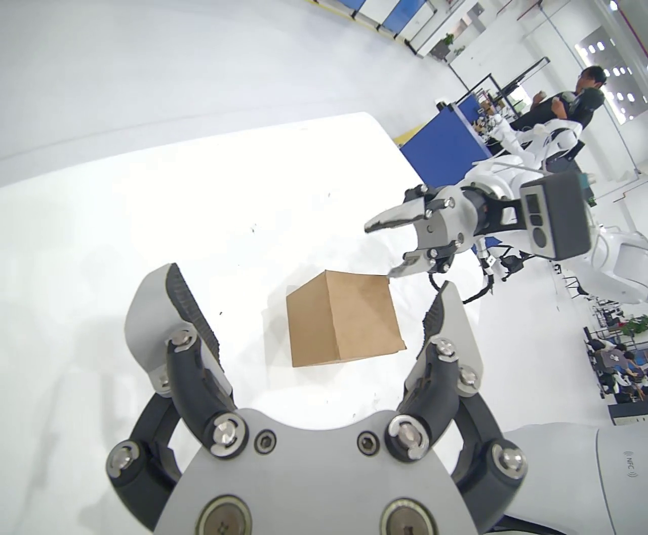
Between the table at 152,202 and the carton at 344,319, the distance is 0.223m.
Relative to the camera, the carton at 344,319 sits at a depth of 0.221m.
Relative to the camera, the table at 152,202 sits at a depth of 0.239m.
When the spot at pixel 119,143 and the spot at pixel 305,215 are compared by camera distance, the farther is the spot at pixel 119,143.
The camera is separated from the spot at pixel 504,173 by 0.290m.
